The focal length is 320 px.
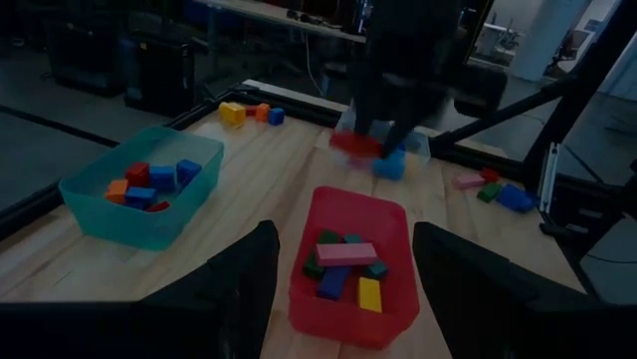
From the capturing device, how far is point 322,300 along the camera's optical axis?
295mm

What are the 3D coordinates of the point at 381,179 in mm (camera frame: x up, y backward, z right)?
(5, -623, 118)

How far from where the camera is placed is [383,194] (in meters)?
0.581

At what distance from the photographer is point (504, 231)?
0.557 metres

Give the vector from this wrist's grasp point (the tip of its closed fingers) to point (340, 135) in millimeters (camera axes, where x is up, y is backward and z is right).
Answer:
(65, -204, 9)

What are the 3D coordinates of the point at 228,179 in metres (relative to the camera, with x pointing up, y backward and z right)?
(0.004, -0.529, -0.151)

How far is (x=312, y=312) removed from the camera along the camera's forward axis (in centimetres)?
30.8

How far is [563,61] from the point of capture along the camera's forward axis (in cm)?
464.2

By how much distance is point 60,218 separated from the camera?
0.393 metres

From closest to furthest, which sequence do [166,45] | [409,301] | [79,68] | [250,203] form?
[409,301] → [250,203] → [166,45] → [79,68]

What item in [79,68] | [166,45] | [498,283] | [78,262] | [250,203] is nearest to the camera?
[498,283]

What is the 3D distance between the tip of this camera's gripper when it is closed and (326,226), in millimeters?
347

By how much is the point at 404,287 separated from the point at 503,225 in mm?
324

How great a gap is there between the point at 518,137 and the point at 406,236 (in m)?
3.713

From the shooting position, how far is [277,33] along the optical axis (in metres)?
3.799

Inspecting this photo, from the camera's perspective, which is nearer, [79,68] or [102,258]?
[102,258]

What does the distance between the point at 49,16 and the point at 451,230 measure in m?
3.172

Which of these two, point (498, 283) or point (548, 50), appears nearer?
point (498, 283)

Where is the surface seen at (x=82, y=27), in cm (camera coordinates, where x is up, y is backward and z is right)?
(114.7, -236.1, -176.8)

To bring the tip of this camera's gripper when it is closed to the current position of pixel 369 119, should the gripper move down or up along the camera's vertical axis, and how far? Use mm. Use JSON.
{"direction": "up", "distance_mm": 80}

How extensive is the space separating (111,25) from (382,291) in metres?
2.911

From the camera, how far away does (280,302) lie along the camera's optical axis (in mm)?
357

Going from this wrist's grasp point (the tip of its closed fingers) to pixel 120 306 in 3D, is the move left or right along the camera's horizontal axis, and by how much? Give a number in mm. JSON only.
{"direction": "left", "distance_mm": 32}

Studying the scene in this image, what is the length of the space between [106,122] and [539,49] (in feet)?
17.912

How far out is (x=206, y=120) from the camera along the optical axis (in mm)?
687

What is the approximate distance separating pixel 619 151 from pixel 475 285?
5010 millimetres

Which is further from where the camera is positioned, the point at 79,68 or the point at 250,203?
the point at 79,68
